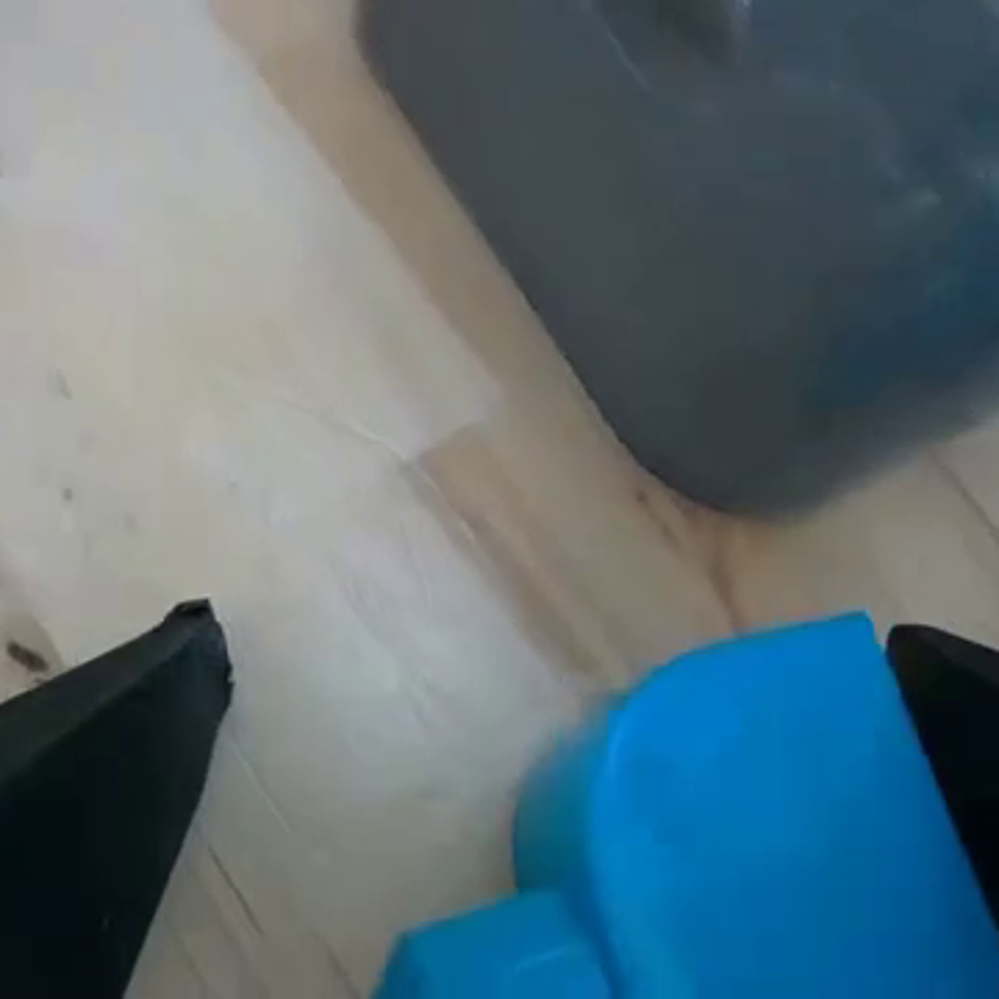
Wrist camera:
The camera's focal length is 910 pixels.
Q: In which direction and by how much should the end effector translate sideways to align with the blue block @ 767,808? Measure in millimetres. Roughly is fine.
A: 15 millimeters right
